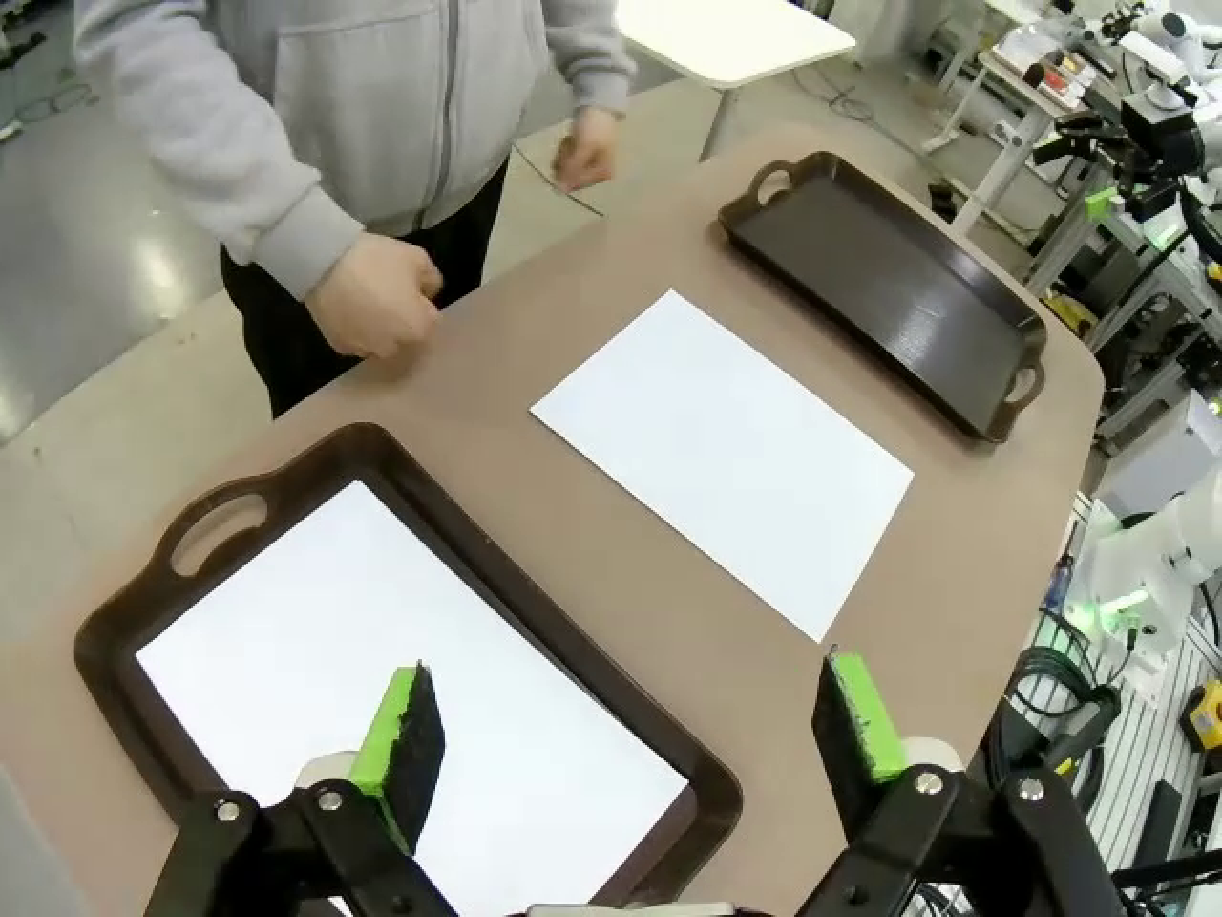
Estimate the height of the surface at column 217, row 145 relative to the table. 19.2 centimetres
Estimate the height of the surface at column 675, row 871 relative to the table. 1.6 centimetres
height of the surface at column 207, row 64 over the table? 23.2 centimetres
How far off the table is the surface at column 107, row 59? 25.3 centimetres
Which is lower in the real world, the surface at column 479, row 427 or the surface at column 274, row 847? the surface at column 479, row 427
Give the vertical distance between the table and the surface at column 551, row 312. 0.0 centimetres
